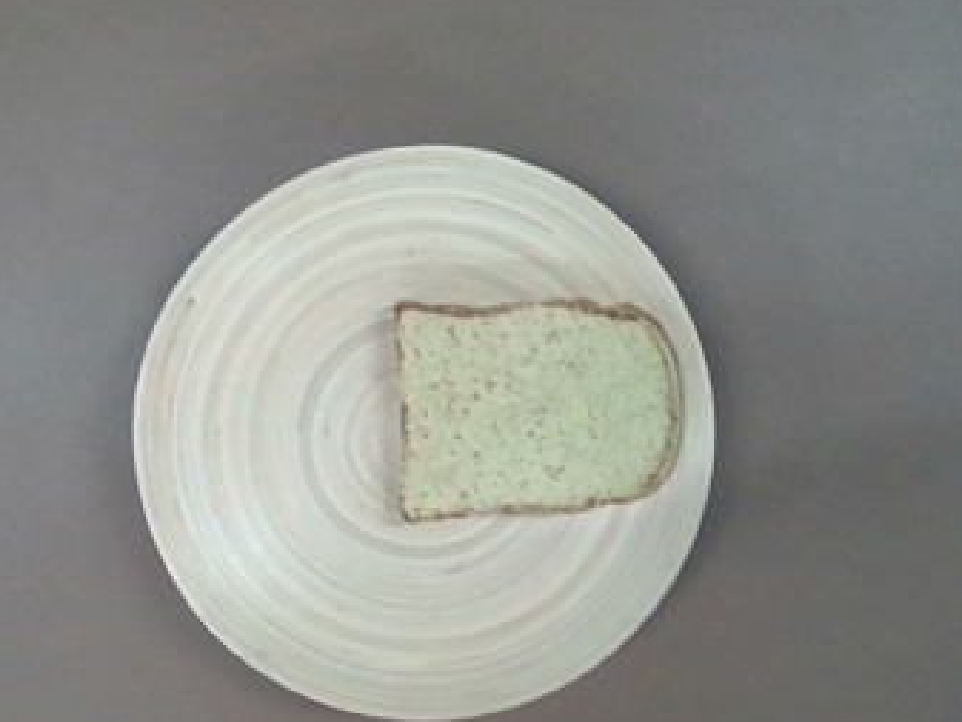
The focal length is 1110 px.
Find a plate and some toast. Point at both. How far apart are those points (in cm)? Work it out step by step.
Plate: at (258, 486), depth ≈ 60.1 cm
Toast: at (535, 412), depth ≈ 56.8 cm
Gap in the image plane ≈ 14.9 cm
Depth gap = 60.1 − 56.8 = 3.3 cm
Distance = √(gap in the image plane² + depth gap²) = √(14.9² + 3.3²) = 15.3 cm
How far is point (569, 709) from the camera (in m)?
0.635
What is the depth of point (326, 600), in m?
0.609
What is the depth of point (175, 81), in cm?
59.9
